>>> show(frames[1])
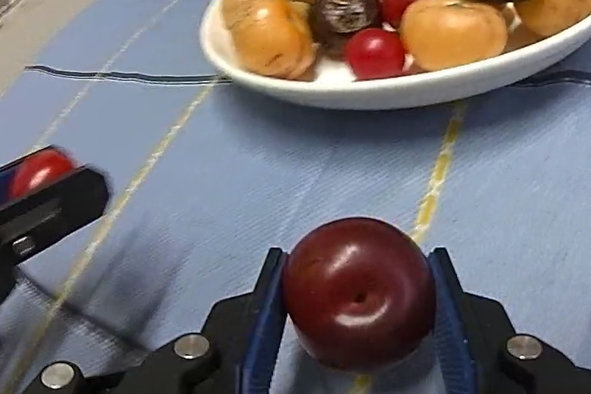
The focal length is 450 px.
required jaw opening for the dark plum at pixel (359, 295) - 3.5cm
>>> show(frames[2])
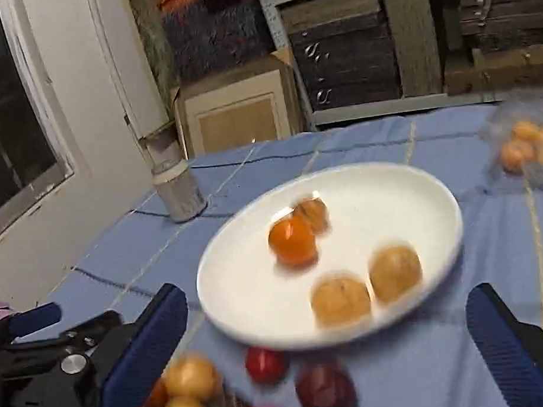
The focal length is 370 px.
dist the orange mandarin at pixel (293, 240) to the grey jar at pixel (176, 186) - 26.2cm
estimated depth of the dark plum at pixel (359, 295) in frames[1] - 9.9cm
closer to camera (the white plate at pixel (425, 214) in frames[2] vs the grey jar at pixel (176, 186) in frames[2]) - The white plate
